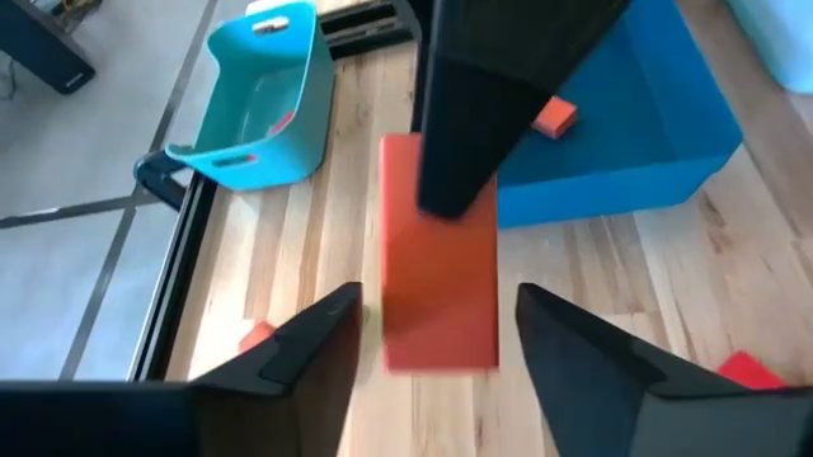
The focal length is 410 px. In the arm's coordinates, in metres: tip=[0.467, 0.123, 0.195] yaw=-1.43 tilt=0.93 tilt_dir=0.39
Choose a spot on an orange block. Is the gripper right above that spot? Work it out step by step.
Orange block: pixel (440, 274)
Spot straight below the gripper: (447, 303)
Gap right in the picture ≈ 0.002 m
Gap up in the picture ≈ 0.002 m
Picture right, in the arm's axes = (cos(yaw), sin(yaw)) = (cos(-1.43), sin(-1.43)) = (0.140, -0.990)
Picture up, in the arm's axes = (-sin(yaw), cos(yaw)) = (0.990, 0.140)
Move = gap right · picture right + gap up · picture up = 0.002 · (0.140, -0.990) + 0.002 · (0.990, 0.140) = (0.002, -0.002) m
Target = tip + move = (0.467, 0.123) + (0.002, -0.002) = (0.469, 0.121) m
Length of the move = √(0.002² + (-0.002)²) = 0.003 m
Lined up (within 0.02 m)? 0.003 < 0.02, so yes
